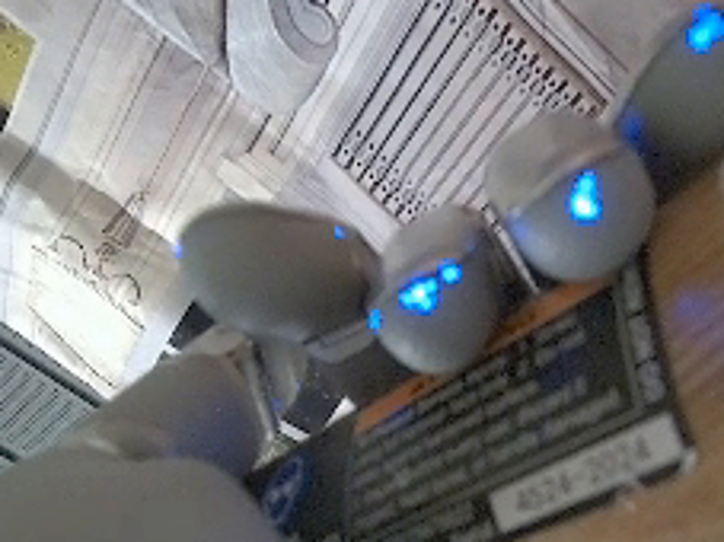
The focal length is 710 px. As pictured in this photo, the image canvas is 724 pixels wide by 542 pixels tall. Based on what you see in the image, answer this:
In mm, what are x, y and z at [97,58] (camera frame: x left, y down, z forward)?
(203, -149, 643)

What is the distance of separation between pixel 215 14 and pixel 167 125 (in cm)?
9.9

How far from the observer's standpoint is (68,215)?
2.254 feet

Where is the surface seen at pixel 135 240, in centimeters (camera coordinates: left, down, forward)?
(19.6, -1.9, 69.2)

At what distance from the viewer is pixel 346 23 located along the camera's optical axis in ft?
1.85

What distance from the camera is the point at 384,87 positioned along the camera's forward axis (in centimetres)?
57.6

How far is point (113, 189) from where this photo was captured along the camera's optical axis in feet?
2.25

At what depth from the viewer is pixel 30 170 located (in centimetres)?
68.3

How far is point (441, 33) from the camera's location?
0.54m

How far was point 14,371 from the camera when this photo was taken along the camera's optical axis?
1.55 m

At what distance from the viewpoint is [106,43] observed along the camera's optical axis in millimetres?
637

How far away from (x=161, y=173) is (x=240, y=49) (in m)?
0.13

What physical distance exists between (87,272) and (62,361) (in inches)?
6.00

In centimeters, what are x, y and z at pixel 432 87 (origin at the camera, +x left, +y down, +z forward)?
(-5.7, -12.4, 55.8)

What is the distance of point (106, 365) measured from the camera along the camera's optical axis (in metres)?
0.76

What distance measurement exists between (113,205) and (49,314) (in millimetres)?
153
